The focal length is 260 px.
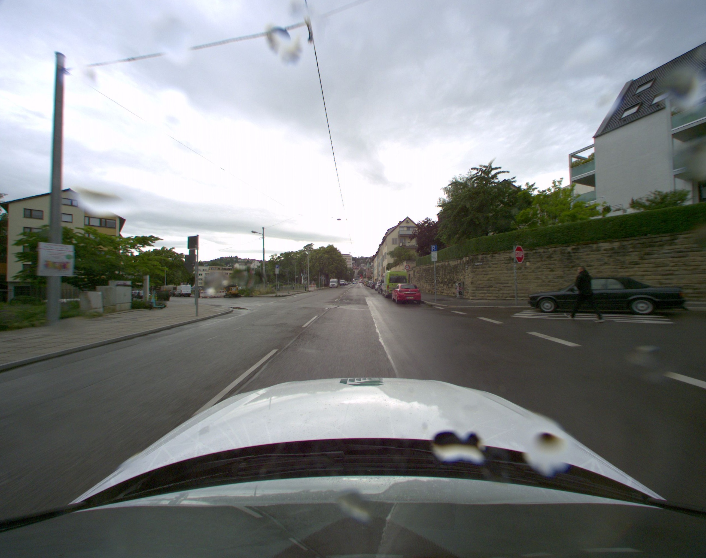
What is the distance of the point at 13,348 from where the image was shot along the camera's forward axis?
627 cm

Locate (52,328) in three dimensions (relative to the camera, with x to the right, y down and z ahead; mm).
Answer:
(-10200, 1702, 8825)

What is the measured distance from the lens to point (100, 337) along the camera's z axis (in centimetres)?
756

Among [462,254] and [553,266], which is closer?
[553,266]

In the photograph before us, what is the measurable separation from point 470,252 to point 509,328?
12242 mm

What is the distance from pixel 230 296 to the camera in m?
35.2

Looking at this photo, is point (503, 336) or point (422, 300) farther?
point (422, 300)

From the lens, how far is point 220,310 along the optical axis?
14326mm

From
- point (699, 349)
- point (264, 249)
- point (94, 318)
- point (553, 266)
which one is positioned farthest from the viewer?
point (264, 249)

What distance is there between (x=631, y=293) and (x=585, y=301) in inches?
95.8

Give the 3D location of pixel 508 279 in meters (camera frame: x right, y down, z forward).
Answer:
(9.18, 0.13, 16.06)

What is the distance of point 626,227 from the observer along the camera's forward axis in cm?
1280

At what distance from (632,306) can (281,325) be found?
39.3 ft

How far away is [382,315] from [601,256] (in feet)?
37.9

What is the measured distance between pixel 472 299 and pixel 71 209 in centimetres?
6095

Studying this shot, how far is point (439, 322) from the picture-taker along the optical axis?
29.3 ft

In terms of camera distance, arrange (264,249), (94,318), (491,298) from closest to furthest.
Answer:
(94,318) < (491,298) < (264,249)

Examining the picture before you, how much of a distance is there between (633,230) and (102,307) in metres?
25.8

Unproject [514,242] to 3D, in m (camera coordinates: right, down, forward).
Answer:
(9.61, -2.12, 16.20)

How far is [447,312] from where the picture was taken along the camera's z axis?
12142 millimetres

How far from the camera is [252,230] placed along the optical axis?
124 feet

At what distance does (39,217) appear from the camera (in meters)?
43.4

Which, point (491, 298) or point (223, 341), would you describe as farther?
point (491, 298)
